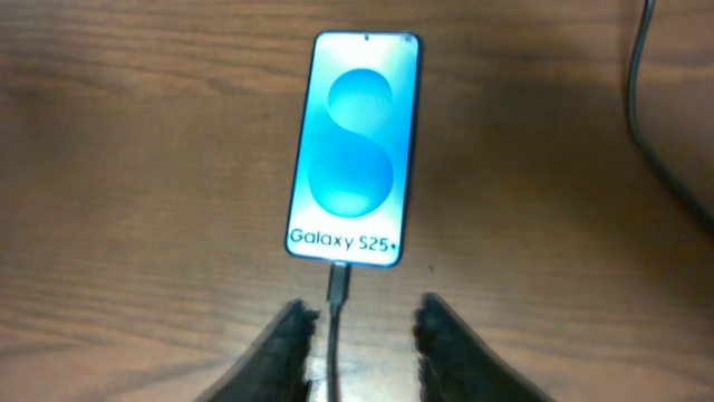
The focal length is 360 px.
Quick check: the phone near <350, 182> wider than 0.1 m?
A: Yes
B: No
=> B
Longest visible extent of the phone near <350, 182>?
A: 0.710 m
B: 0.430 m
C: 0.158 m
D: 0.261 m
=> C
